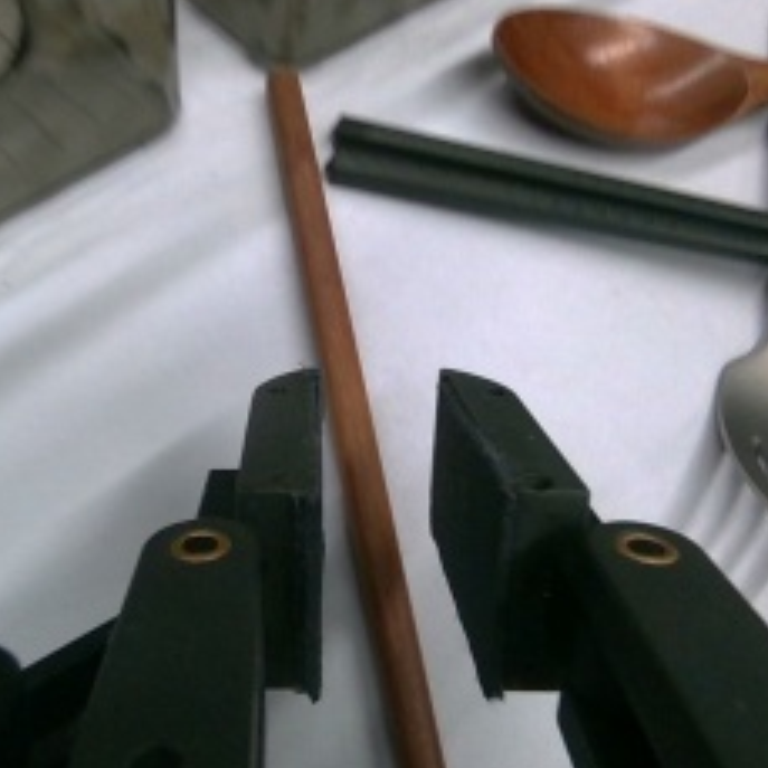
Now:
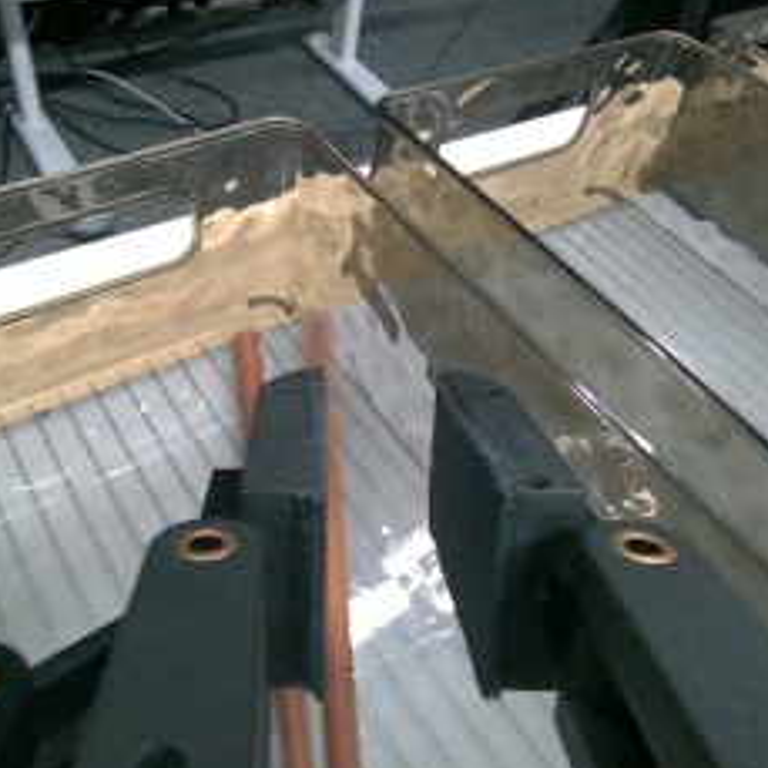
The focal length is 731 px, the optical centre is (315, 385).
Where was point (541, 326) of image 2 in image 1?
out of view
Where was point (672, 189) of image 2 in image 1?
out of view
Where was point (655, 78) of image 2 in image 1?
out of view
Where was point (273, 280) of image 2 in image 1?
out of view
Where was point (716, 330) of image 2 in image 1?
out of view
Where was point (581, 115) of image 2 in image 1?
out of view
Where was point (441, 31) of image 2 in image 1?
out of view
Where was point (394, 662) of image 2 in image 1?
out of view
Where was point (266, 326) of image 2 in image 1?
out of view
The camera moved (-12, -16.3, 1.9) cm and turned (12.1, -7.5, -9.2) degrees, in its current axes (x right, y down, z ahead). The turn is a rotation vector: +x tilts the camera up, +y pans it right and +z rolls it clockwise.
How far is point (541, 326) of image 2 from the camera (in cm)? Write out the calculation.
Same point in image 1: out of view, so can't triangulate
Depth ≈ 20.3 cm
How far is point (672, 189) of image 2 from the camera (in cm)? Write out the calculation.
Same point in image 1: out of view, so can't triangulate
Depth ≈ 33.9 cm
